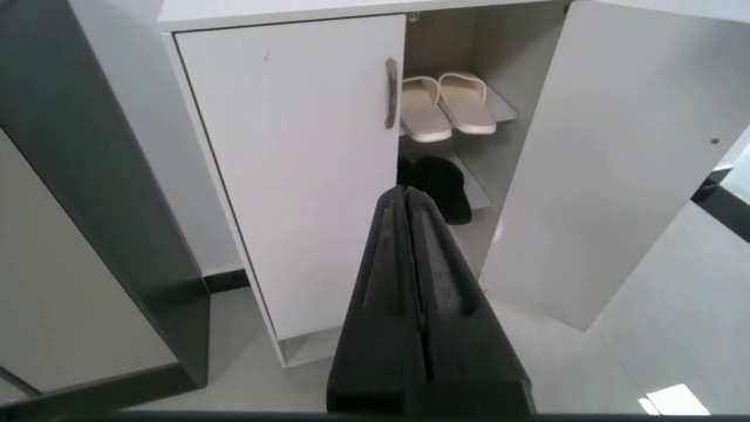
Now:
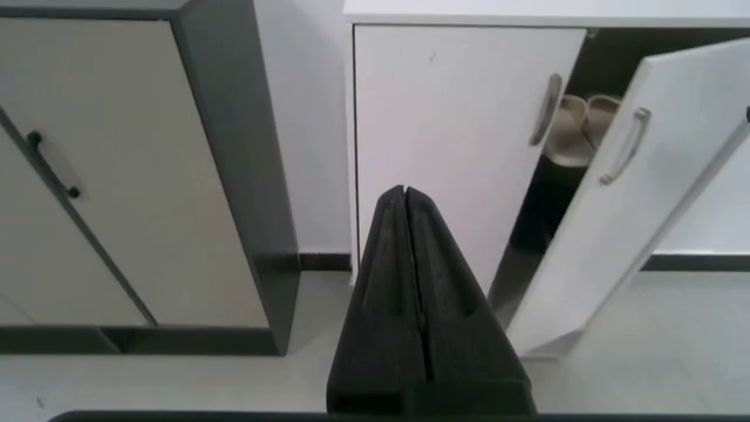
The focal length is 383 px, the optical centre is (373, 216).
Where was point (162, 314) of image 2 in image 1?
[42, 381]
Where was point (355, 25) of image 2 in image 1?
[175, 33]
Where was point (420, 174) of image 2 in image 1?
[290, 171]
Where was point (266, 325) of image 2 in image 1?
[175, 360]
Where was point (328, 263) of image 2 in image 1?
[240, 279]
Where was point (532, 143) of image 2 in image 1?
[388, 126]
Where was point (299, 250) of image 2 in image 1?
[203, 273]
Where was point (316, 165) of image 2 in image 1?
[198, 183]
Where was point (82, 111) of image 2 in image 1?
out of view
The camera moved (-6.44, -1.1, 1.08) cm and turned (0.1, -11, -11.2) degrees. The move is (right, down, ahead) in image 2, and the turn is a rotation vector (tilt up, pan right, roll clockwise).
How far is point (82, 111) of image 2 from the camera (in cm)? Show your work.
Same point in image 1: out of view, so can't triangulate
Depth: about 46.7 cm
